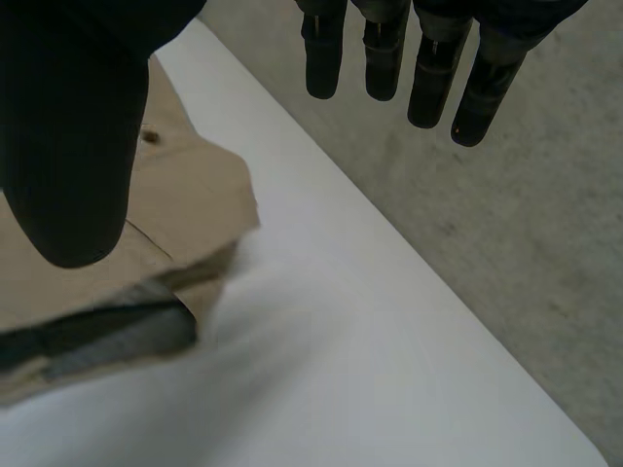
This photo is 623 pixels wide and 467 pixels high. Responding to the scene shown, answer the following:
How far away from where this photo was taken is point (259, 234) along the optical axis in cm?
45.1

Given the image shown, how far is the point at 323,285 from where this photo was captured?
1.490 ft

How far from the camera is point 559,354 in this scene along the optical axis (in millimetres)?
610

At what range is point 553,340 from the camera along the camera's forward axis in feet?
2.005

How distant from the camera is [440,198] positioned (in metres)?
0.674

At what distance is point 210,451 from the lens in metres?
0.254

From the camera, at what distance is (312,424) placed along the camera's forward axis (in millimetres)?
315

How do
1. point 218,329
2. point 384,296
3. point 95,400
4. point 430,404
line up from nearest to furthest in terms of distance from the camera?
1. point 95,400
2. point 218,329
3. point 430,404
4. point 384,296

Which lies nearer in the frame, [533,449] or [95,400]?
[95,400]

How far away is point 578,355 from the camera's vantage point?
1.952 ft

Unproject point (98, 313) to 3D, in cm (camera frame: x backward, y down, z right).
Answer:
(-27.4, 6.0, -15.0)

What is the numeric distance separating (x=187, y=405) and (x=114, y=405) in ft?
0.156

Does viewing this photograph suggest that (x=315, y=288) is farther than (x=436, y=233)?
No

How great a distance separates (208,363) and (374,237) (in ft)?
1.314

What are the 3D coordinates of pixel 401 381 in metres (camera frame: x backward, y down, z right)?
(-0.419, 0.166, 0.102)

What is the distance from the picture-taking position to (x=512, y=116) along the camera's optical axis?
593 millimetres

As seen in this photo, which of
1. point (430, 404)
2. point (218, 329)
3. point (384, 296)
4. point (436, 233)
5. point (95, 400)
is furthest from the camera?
point (436, 233)

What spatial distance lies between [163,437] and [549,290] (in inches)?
23.54

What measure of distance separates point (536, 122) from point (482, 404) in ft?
1.366

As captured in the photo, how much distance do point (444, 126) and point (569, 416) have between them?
0.517m

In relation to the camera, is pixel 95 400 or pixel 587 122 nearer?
pixel 95 400

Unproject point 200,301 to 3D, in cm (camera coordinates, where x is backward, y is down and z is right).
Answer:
(-32.9, 6.1, -9.3)

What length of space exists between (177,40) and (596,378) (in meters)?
0.924
